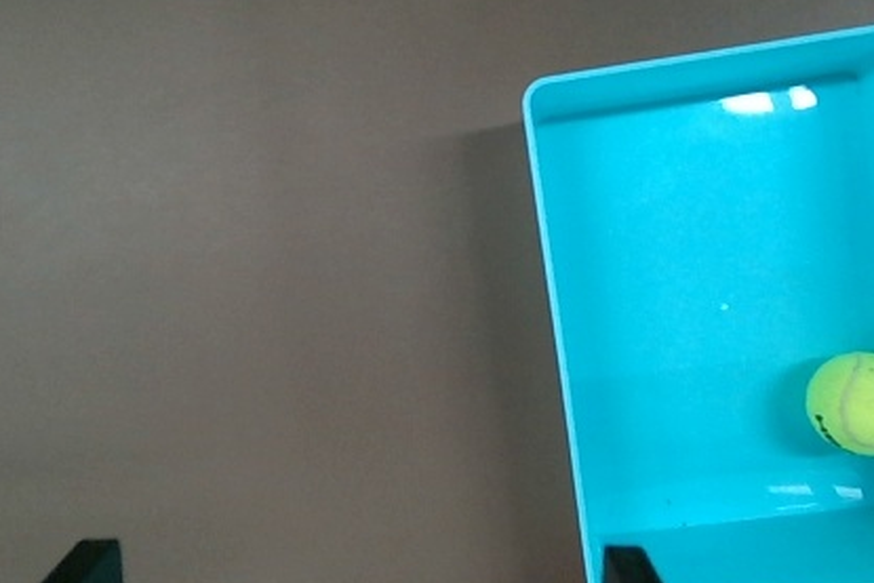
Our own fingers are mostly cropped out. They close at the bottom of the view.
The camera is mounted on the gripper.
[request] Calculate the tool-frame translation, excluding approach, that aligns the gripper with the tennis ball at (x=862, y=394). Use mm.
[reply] right by 286 mm, down by 59 mm
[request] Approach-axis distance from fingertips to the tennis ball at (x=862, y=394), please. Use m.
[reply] 0.332 m
